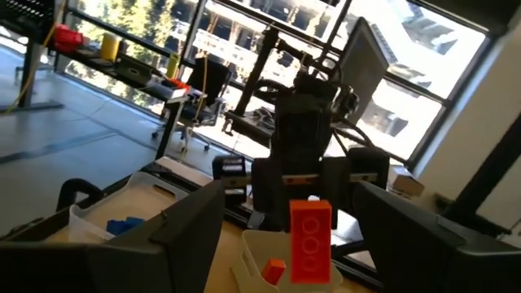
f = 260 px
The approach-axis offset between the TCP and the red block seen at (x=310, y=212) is 0.07 meters.
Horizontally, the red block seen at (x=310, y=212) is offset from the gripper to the right.
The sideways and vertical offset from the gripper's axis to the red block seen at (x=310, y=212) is 0.02 meters to the right and 0.05 meters down.
